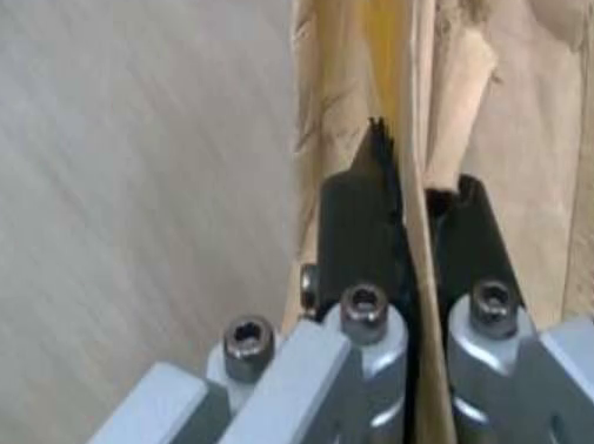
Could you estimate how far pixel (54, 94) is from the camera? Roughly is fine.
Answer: about 336 mm
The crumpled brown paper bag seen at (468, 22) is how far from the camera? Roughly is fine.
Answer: about 146 mm
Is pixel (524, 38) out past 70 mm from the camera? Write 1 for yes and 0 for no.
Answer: 1
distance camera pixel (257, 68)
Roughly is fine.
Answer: about 348 mm
